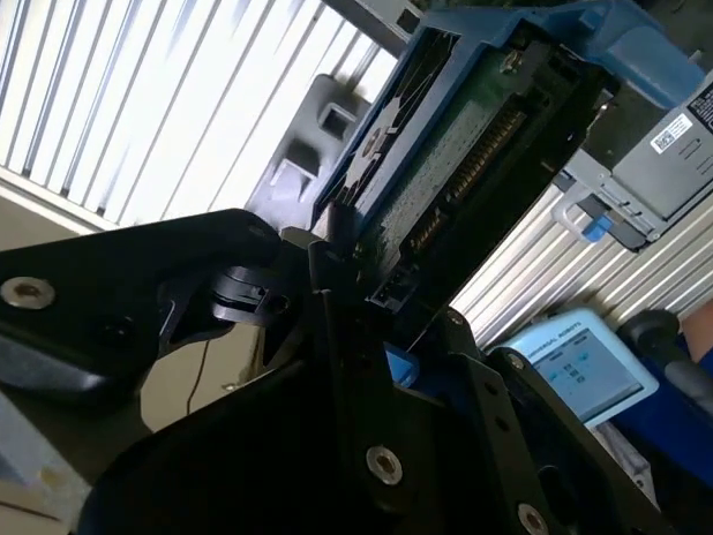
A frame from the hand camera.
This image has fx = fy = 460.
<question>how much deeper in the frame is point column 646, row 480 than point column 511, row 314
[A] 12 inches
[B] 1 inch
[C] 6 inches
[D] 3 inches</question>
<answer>A</answer>
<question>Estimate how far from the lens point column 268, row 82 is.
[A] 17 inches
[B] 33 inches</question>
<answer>A</answer>
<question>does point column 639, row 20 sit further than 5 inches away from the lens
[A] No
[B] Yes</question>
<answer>A</answer>
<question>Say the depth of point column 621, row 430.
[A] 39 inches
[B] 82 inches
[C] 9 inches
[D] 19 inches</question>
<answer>A</answer>
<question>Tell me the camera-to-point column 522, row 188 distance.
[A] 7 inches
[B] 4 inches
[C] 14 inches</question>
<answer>B</answer>
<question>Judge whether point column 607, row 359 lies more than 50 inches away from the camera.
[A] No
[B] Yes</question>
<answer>A</answer>
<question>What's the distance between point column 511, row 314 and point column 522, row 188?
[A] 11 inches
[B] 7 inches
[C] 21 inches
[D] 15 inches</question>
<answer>C</answer>
